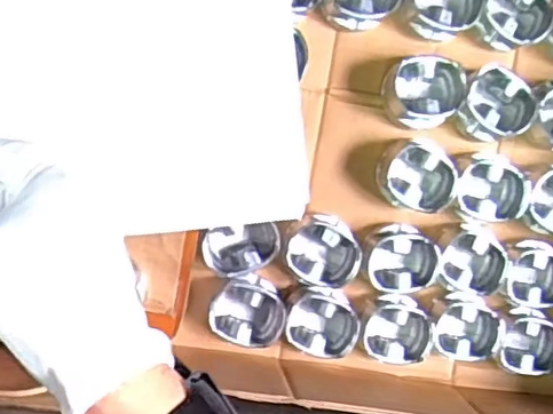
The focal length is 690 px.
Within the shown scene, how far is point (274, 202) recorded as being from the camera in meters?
0.631

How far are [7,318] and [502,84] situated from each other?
551mm

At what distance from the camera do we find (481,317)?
74.0 centimetres

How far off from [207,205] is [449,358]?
316mm

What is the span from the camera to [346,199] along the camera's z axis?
0.729m

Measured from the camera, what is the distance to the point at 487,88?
70.0cm

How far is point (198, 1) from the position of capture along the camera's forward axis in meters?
0.603

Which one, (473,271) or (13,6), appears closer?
(13,6)

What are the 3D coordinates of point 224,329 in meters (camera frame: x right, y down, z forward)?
(-0.052, 0.125, 0.695)

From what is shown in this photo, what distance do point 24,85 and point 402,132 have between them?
36.6cm

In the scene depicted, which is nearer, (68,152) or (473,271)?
(68,152)

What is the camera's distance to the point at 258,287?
701 mm

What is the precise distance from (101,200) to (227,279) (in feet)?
0.486

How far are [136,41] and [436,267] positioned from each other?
1.198ft

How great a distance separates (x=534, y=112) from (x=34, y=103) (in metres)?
0.475

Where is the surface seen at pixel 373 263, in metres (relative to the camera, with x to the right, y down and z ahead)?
(0.105, 0.061, 0.733)

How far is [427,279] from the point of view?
713 mm

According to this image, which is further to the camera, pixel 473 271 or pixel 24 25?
pixel 473 271

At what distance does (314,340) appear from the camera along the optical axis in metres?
0.704

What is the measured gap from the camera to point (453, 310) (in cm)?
72.2

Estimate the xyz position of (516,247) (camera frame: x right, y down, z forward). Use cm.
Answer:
(25.8, 4.4, 72.5)
